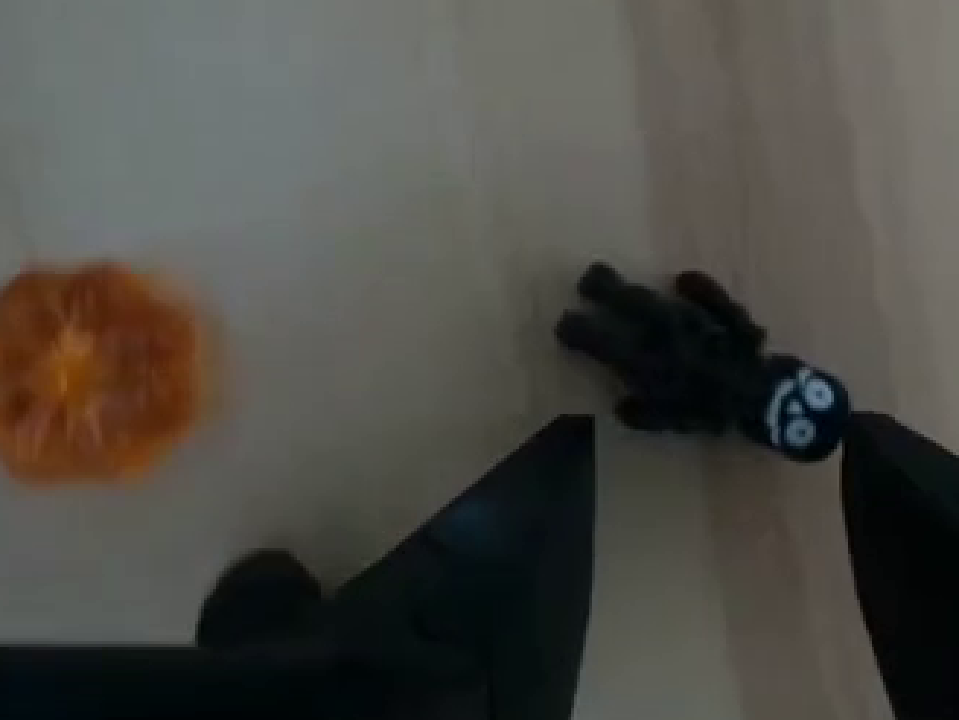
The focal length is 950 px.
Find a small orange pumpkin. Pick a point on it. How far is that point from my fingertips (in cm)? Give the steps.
Where the fingertips would meet: at (712, 451), depth ~ 10.9 cm
Small orange pumpkin: at (80, 345), depth ~ 9.6 cm
Ahead = object depth - fingertip depth = 9.6 - 10.9 = -1.3 cm
Right of the fingertips ~ -6.6 cm
Down from the fingertips ~ -1.3 cm
Total distance = sqrt(ahead**2 + right**2 + down**2) = sqrt((-1.3)**2 + (-6.6)**2 + (-1.3)**2) = 6.9 cm
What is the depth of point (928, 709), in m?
0.081
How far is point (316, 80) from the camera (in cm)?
10.9
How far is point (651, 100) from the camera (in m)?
0.117
